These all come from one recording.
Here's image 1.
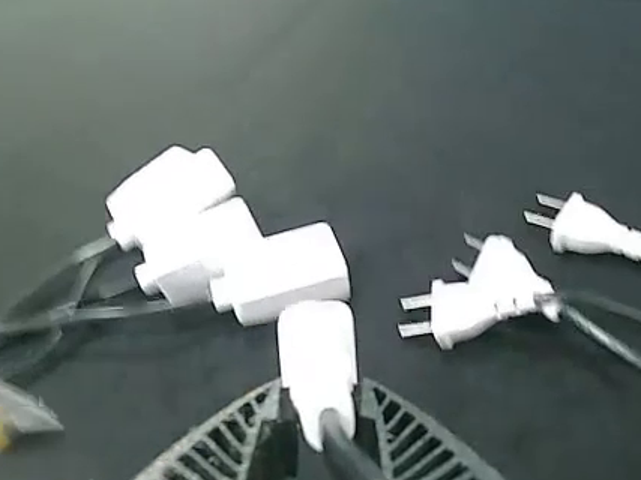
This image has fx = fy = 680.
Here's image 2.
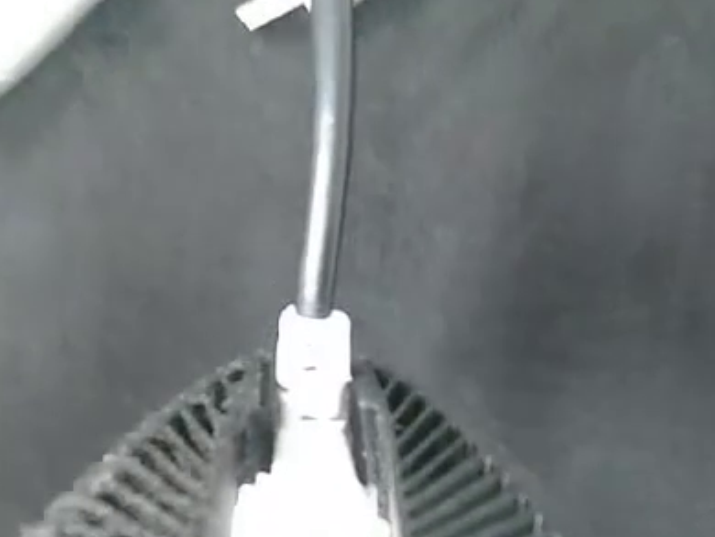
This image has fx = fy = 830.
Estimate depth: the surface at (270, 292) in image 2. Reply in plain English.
Depth: 17.1 cm.
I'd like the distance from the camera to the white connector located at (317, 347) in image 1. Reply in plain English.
About 12.3 cm.
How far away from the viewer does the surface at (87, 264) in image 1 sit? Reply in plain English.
About 32.0 cm from the camera.
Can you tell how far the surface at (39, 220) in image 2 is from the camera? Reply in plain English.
About 18.0 cm.
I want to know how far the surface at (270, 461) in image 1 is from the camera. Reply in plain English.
Estimated at 11.0 cm.
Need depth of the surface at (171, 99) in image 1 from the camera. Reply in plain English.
Estimated at 40.0 cm.
